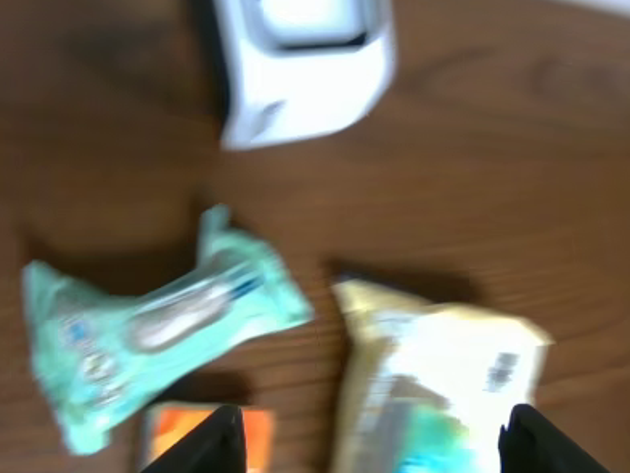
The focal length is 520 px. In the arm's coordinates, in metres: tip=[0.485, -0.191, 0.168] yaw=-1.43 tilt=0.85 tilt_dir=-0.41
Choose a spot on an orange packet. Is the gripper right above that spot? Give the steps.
Orange packet: pixel (175, 417)
Spot straight below the gripper: (174, 397)
Error right in the picture ≈ -0.003 m
Error up in the picture ≈ -0.007 m
Picture right, in the arm's axes = (cos(yaw), sin(yaw)) = (cos(-1.43), sin(-1.43)) = (0.140, -0.990)
Picture up, in the arm's axes = (-sin(yaw), cos(yaw)) = (0.990, 0.140)
Move = error right · picture right + error up · picture up = -0.003 · (0.140, -0.990) + (-0.007) · (0.990, 0.140) = (-0.007, 0.002) m
Goal = tip + move = (0.485, -0.191) + (-0.007, 0.002) = (0.478, -0.189) m
Distance to move = √((-0.007)² + 0.002²) = 0.007 m
Lined up (within 0.02 m)? 0.007 < 0.02, so yes
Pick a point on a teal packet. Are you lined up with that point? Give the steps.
Teal packet: pixel (118, 345)
Spot straight below the gripper: (174, 397)
Error right in the picture ≈ -0.030 m
Error up in the picture ≈ 0.021 m
Picture right, in the arm's axes = (cos(yaw), sin(yaw)) = (cos(-1.43), sin(-1.43)) = (0.140, -0.990)
Picture up, in the arm's axes = (-sin(yaw), cos(yaw)) = (0.990, 0.140)
Move = error right · picture right + error up · picture up = -0.030 · (0.140, -0.990) + 0.021 · (0.990, 0.140) = (0.017, 0.033) m
Goal = tip + move = (0.485, -0.191) + (0.017, 0.033) = (0.502, -0.158) m
Distance to move = √(0.017² + 0.033²) = 0.037 m
Lined up (within 0.02 m)? 0.037 ≥ 0.02, so no
